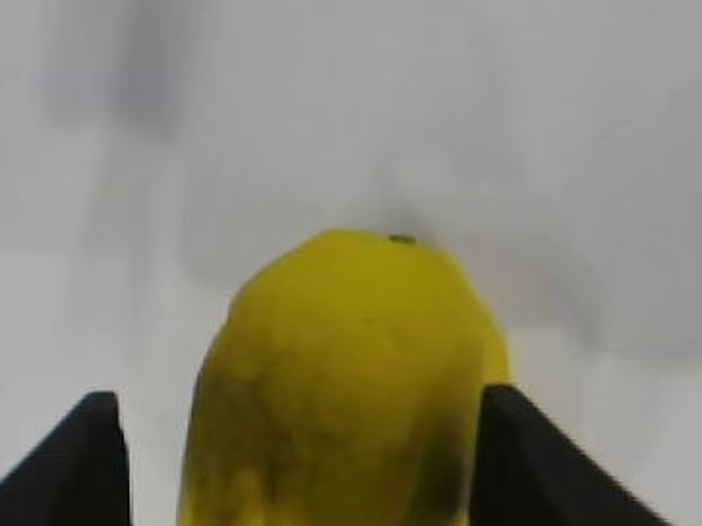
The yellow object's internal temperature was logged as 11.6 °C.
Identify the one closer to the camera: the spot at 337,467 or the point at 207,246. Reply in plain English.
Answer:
The spot at 337,467, it seems.
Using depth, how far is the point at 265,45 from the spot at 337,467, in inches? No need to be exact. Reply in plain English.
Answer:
Close to 3 in.
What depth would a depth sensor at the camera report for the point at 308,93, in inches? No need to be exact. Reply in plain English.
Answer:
Somewhere near 6 in.
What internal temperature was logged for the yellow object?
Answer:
11.6 °C
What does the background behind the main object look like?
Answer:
It is a blurry, pale grey and white area.
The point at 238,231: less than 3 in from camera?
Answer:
No
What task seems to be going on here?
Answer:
Grasping or moving an object
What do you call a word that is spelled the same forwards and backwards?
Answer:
It is called a palindrome.
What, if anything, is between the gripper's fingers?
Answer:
A rounded yellow object is between the two dark fingers.
